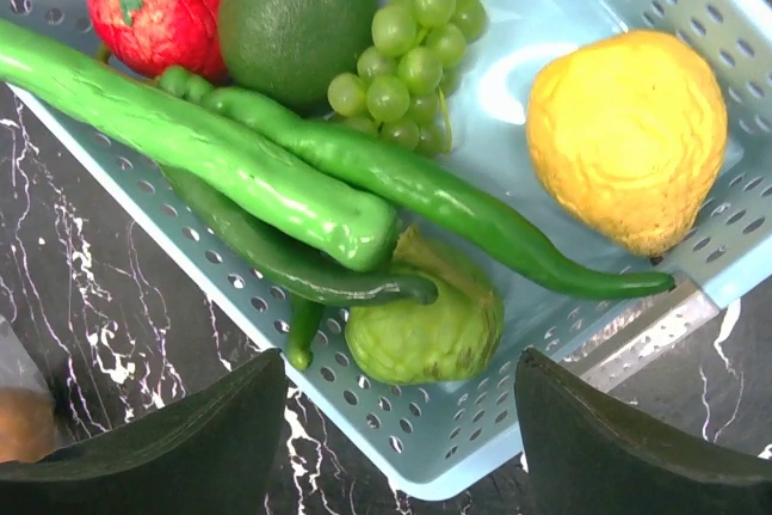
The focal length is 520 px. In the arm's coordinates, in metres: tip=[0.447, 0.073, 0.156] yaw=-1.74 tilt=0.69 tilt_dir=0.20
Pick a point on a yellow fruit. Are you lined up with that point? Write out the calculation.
Yellow fruit: pixel (627, 114)
Spot straight below the gripper: (444, 301)
Offset right in the image: about 0.063 m
Offset up in the image: about 0.071 m
Image right, in the arm's axes = (cos(yaw), sin(yaw)) = (cos(-1.74), sin(-1.74)) = (-0.168, -0.986)
Image up, in the arm's axes = (-sin(yaw), cos(yaw)) = (0.986, -0.168)
Move = offset right * image right + offset up * image up = 0.063 * (-0.168, -0.986) + 0.071 * (0.986, -0.168) = (0.059, -0.074) m
Goal = tip + move = (0.447, 0.073) + (0.059, -0.074) = (0.506, -0.001) m
Length of the move = sqrt(0.059^2 + (-0.074)^2) = 0.095 m
Lined up (within 0.02 m)? 0.095 >= 0.02, so no
